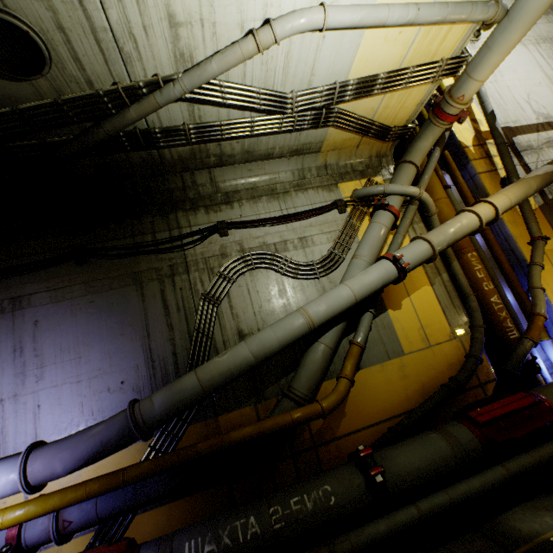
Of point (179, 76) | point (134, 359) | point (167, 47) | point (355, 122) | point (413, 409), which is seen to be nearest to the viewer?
point (167, 47)

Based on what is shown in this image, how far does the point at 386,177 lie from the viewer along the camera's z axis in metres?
7.53

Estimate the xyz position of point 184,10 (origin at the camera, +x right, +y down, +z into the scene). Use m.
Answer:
(-1.19, -3.44, 3.58)

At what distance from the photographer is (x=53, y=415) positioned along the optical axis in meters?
4.91

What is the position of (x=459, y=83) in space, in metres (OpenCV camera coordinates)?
(3.74, -3.95, 5.65)

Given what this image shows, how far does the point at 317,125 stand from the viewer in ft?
19.5

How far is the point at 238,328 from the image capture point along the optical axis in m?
5.78

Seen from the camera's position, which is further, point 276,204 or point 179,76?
point 276,204

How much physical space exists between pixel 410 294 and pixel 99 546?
7091 mm

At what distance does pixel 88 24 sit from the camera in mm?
3451

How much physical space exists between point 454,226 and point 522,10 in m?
3.50

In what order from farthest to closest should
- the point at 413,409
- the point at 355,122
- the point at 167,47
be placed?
1. the point at 355,122
2. the point at 413,409
3. the point at 167,47

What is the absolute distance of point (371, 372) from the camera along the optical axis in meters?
5.84

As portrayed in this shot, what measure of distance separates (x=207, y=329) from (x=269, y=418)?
83.5 inches

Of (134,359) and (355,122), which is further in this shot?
(355,122)

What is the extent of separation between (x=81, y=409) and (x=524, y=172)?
12.7 m

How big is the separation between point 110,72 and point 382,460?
7137 mm

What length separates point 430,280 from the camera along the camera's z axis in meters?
6.71

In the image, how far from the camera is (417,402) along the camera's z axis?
577 centimetres

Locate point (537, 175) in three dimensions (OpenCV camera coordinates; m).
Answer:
(6.19, -2.39, 6.57)

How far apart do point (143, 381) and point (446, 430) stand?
215 inches

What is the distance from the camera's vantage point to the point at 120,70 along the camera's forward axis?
4023mm

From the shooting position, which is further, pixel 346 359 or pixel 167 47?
pixel 346 359
